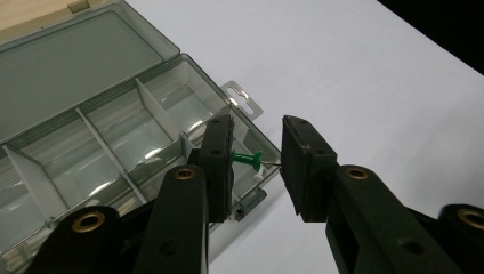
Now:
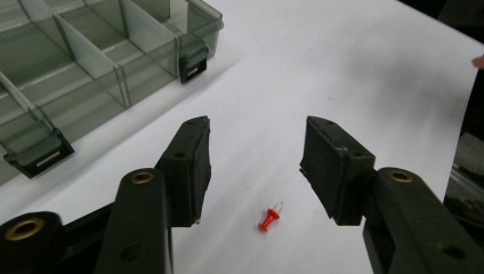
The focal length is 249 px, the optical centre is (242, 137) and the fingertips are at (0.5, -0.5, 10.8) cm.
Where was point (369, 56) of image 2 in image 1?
[437, 168]
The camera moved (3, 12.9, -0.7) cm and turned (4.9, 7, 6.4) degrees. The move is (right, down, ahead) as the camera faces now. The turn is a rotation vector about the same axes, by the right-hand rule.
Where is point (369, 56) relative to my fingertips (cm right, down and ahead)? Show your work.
Same point in image 1: (437, 168)
Lens distortion: small
Corrected for the turn = (437, 168) rotated by (-4.9, -7, -6.4) degrees = (397, 168)
Parallax in y = 168 - 56 = 112 px
Pixels from centre = 168 - 137 = 31 px
Depth = (focal length * move down - pixels from centre * move ahead) / parallax = (249 * 12.9 - 31 * (-0.7)) / 112 = (3212.1 - (-21.7)) / 112 = 3233.8 / 112 = 28.9 cm
Right of the camera ≈ 15.0 cm
Down from the camera ≈ -9.4 cm
From the fingertips = (right, down, depth) - fingertips = (15.0, -9.4, 28.9) - (0.5, -0.5, 10.8) = (14.5, -8.9, 18.1) cm
Between the fingers? no
